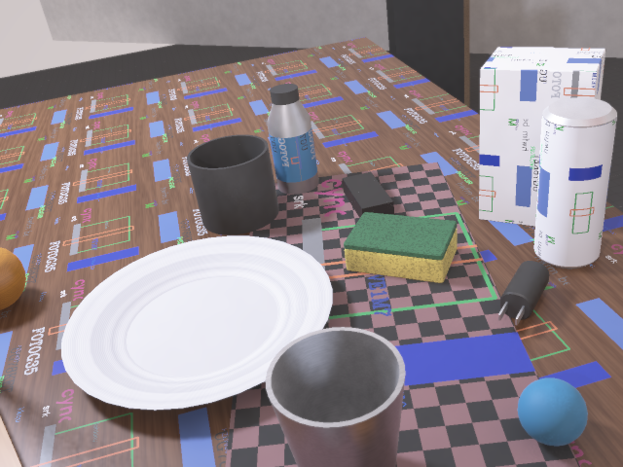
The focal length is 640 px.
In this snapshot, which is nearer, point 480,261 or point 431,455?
point 431,455

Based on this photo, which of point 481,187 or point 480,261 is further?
point 481,187

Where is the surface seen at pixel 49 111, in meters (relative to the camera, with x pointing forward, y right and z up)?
(1.099, -0.449, 0.209)

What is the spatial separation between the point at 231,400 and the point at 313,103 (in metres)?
0.597

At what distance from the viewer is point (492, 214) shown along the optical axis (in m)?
0.615

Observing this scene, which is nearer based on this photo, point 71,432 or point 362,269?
point 71,432

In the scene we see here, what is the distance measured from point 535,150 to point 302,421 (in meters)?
0.358

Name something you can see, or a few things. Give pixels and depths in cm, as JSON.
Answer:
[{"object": "plate", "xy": [194, 321], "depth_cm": 53.7}, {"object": "can", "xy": [573, 180], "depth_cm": 49.4}, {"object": "bottle", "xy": [291, 141], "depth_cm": 68.5}, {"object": "block", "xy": [367, 195], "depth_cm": 65.8}]

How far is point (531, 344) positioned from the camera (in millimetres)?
469

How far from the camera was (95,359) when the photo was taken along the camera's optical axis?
19.57 inches

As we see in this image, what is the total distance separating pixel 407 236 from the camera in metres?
0.558

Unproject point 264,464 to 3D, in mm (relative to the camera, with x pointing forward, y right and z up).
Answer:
(407, -30, -147)

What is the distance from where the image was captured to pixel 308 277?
55.0 cm

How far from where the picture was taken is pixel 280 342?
489mm

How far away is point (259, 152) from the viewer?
2.248 feet

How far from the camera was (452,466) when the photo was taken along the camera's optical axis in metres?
0.388

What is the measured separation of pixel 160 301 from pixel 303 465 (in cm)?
26.3

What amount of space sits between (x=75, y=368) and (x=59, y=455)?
0.226 feet
